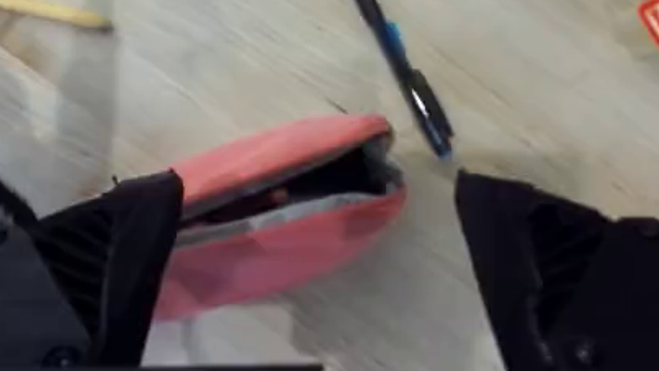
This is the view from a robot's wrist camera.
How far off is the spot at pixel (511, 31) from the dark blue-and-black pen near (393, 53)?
~76 millimetres

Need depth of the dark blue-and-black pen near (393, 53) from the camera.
~365 millimetres

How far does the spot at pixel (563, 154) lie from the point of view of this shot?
~372 millimetres

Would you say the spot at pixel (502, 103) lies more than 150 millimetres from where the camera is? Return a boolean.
true

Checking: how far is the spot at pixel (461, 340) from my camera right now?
~373 millimetres

